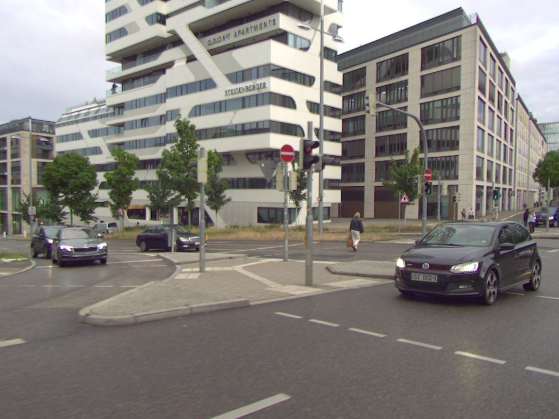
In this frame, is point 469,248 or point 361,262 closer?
point 469,248

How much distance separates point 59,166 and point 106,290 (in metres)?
44.1

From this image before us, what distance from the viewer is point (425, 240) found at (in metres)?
9.63

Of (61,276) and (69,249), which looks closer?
(61,276)

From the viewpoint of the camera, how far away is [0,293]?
8897 mm

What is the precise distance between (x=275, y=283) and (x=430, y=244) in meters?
3.11

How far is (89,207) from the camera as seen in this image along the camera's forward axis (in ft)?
239

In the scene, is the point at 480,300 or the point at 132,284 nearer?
the point at 480,300

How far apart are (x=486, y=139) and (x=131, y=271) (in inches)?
2407

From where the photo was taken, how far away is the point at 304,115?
58.5 metres

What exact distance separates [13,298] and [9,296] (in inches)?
19.7

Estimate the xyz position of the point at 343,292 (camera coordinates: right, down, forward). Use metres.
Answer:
(1.20, 1.52, 9.31)

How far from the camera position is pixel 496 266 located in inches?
338

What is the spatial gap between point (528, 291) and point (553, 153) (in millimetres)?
55078

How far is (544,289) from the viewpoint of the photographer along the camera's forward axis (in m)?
10.3

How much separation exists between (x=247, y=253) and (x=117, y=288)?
9791 mm

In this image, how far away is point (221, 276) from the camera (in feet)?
36.7

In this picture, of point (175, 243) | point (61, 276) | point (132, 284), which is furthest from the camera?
point (175, 243)

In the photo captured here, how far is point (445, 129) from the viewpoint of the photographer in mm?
62106

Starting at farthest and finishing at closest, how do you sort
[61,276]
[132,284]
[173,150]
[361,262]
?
1. [173,150]
2. [361,262]
3. [61,276]
4. [132,284]

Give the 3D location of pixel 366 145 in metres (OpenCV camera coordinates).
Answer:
(12.81, -9.17, 73.31)

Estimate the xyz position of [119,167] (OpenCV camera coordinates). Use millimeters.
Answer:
(-14534, -3648, 42554)

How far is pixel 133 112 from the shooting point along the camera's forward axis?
73020 mm
